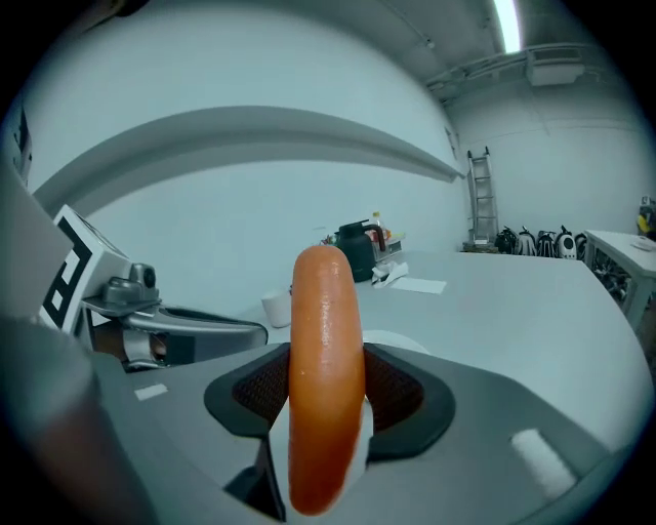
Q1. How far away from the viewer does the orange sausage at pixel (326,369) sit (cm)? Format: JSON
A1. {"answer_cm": 7.8}

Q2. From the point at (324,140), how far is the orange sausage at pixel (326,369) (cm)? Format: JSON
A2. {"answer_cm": 94.5}

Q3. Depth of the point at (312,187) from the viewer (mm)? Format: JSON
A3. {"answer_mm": 691}

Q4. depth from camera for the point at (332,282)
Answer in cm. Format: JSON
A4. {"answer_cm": 10.4}

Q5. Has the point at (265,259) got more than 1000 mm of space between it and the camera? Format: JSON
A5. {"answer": false}

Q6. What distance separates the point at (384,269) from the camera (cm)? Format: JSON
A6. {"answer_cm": 55.4}

